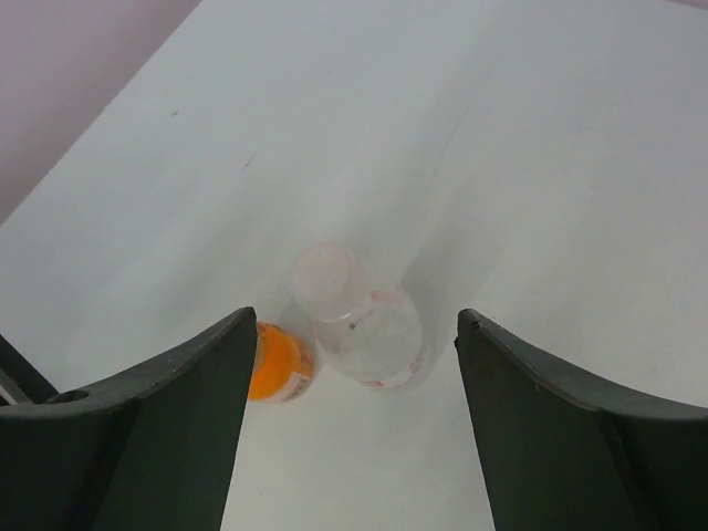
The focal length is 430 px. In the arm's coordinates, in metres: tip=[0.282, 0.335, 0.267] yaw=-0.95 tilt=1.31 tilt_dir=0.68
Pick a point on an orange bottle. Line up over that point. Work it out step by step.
Orange bottle: pixel (276, 363)
Going straight down, the gripper lands at: (419, 401)
Error right in the image ≈ -0.099 m
Error up in the image ≈ 0.020 m
Image right, in the arm's axes = (cos(yaw), sin(yaw)) = (cos(-0.95), sin(-0.95)) = (0.582, -0.813)
Image up, in the arm's axes = (-sin(yaw), cos(yaw)) = (0.813, 0.582)
Move = error right × image right + error up × image up = -0.099 × (0.582, -0.813) + 0.020 × (0.813, 0.582) = (-0.041, 0.092) m
Target = tip + move = (0.282, 0.335) + (-0.041, 0.092) = (0.241, 0.427) m
Length of the move = √((-0.041)² + 0.092²) = 0.101 m
Lined up already (within 0.02 m)? 0.101 ≥ 0.02, so no
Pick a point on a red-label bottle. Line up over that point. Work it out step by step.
Red-label bottle: pixel (374, 332)
Going straight down, the gripper lands at: (419, 401)
Error right in the image ≈ -0.009 m
Error up in the image ≈ 0.018 m
Image right, in the arm's axes = (cos(yaw), sin(yaw)) = (cos(-0.95), sin(-0.95)) = (0.582, -0.813)
Image up, in the arm's axes = (-sin(yaw), cos(yaw)) = (0.813, 0.582)
Move = error right × image right + error up × image up = -0.009 × (0.582, -0.813) + 0.018 × (0.813, 0.582) = (0.009, 0.018) m
Target = tip + move = (0.282, 0.335) + (0.009, 0.018) = (0.291, 0.353) m
Length of the move = √(0.009² + 0.018²) = 0.02012 m
Lined up already (within 0.02 m)? 0.02012 ≥ 0.02, so no
